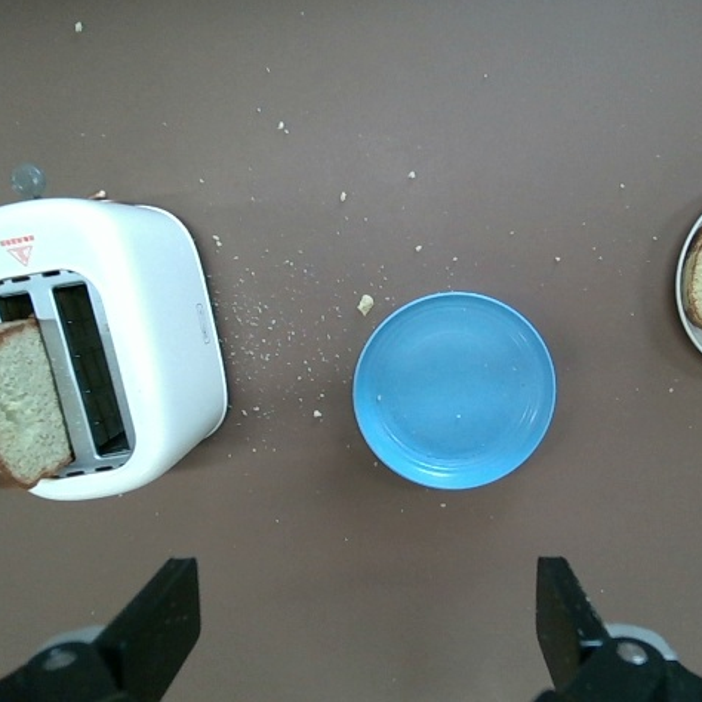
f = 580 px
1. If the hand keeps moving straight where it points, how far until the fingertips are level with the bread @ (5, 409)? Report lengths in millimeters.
202 millimeters
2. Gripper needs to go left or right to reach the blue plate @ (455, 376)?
right
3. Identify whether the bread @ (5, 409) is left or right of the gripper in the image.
left
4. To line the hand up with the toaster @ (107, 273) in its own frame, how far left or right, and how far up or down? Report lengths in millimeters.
200 millimeters to the left and 97 millimeters up
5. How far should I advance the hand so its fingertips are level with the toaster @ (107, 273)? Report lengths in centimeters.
24.5 centimeters
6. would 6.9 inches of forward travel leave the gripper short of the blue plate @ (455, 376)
yes
